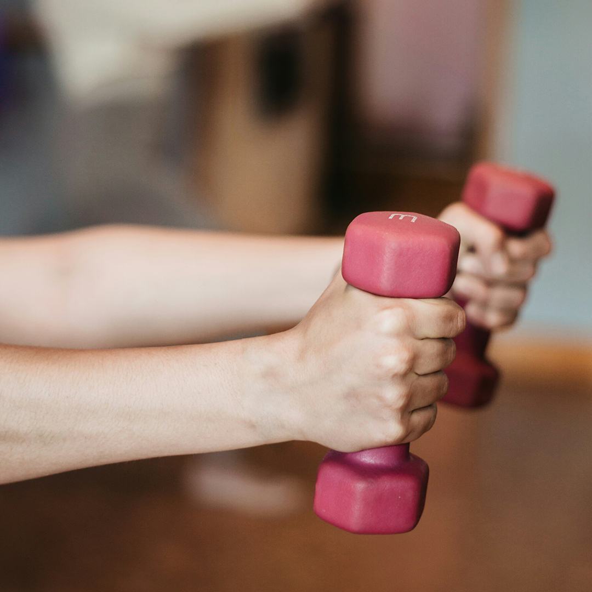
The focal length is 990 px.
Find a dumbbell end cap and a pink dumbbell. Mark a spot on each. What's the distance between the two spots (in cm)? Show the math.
Dumbbell end cap: pixel (372, 490), depth ≈ 54.5 cm
Pink dumbbell: pixel (394, 275), depth ≈ 50.8 cm
Difference across the image ≈ 11.8 cm
Depth difference = 54.5 − 50.8 = 3.7 cm
Distance = √(difference across the image² + depth difference²) = √(11.8² + 3.7²) = 12.4 cm
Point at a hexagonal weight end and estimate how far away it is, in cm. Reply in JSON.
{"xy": [400, 254], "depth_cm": 50.7}
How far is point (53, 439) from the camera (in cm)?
53.4
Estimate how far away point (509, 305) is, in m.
0.77
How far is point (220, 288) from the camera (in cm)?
77.8
